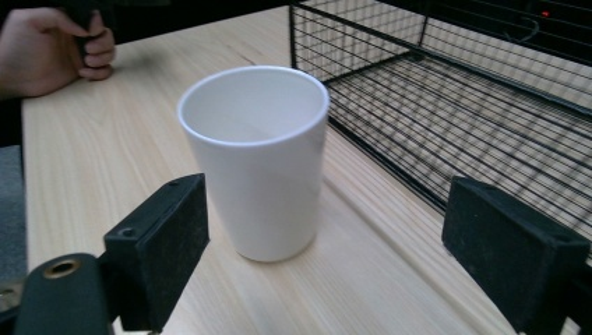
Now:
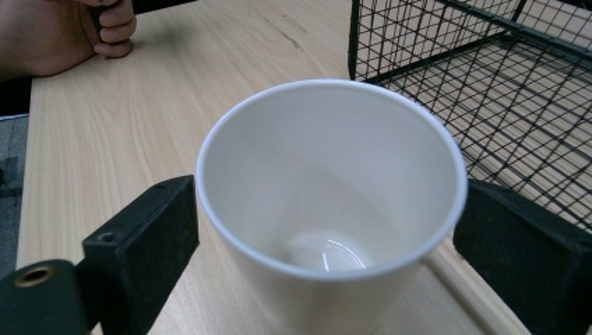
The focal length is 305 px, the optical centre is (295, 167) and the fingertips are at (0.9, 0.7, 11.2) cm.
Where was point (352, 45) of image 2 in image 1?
[293, 59]
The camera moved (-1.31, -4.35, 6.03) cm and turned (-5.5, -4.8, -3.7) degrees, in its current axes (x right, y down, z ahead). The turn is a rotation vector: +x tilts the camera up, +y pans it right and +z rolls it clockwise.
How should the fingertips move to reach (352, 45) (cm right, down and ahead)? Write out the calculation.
Same point in image 1: (293, 59)
Lens distortion: small
With the camera's turn undone = (293, 59) rotated by (5.5, 4.8, 3.7) degrees = (327, 25)
Disparity in x = 327 - 352 = -25 px
Pixels from centre = 327 - 295 = 32 px
Depth = (focal length * move right - pixels from centre * move ahead) / disparity = (305 * (-1.31) - 32 * 6.03) / (-25) = (-399.55 - 192.96) / (-25) = -592.51 / (-25) = 23.7 cm
Right of the camera = (x - centre x) * depth / focal length = (352 - 295) * 23.7 / 305 = 4.4 cm
Down from the camera = (y - centre y) * depth / focal length = (45 - 167) * 23.7 / 305 = -9.5 cm
From the fingertips = (right, down, depth) - fingertips = (4.4, -9.5, 23.7) - (0.9, 0.7, 11.2) = (3.5, -10.2, 12.5) cm
Is that point where the fingertips would close? no
